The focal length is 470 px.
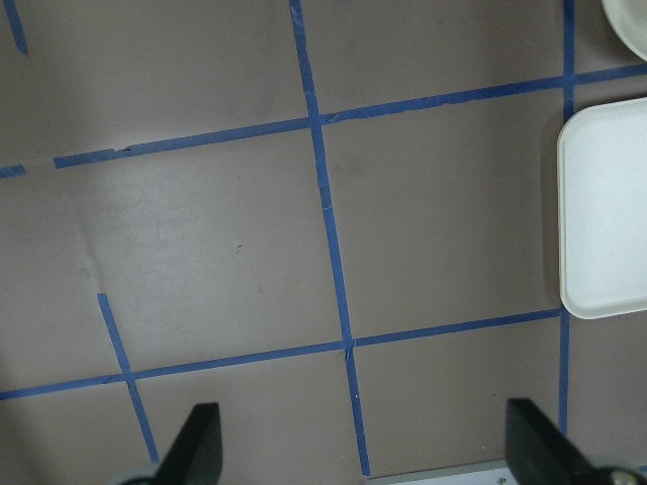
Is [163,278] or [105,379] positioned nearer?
[163,278]

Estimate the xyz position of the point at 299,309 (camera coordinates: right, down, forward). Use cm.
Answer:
(-2.7, 7.1, 49.5)

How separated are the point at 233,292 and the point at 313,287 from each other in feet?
0.275

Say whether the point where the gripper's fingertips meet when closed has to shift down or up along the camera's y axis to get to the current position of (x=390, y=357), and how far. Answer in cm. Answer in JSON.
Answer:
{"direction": "down", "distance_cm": 6.8}

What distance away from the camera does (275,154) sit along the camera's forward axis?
44.4cm

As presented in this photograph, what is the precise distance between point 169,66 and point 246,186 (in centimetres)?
12.5

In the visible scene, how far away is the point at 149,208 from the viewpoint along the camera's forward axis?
45.6cm

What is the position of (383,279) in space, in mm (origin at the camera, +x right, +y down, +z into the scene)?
(60, 38, 487)

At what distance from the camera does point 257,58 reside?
0.416 m

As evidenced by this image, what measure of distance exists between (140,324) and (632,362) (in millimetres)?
544

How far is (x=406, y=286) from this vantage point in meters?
0.490

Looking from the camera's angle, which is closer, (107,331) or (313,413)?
(107,331)

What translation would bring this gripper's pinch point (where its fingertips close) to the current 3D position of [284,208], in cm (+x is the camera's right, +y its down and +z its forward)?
(-5.2, -9.1, 30.0)

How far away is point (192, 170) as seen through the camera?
44.6cm

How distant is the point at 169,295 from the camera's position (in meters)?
0.486

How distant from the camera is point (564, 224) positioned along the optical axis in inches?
18.49

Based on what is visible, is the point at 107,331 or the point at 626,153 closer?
the point at 626,153

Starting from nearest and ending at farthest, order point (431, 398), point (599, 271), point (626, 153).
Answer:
point (626, 153) < point (599, 271) < point (431, 398)

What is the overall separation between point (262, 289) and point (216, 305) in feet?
0.168

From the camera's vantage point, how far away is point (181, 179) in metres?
0.448

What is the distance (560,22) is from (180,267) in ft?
1.384

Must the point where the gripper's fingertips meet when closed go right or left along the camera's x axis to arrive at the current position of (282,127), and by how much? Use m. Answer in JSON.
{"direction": "left", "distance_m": 0.052}

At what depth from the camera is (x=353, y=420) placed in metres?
0.542

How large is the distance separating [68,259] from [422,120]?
0.373m

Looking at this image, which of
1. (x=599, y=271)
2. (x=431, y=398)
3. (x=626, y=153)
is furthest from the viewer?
(x=431, y=398)

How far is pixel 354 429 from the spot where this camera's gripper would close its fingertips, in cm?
41.9

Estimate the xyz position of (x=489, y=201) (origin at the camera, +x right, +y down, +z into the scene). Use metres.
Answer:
(0.162, -0.040, 0.463)
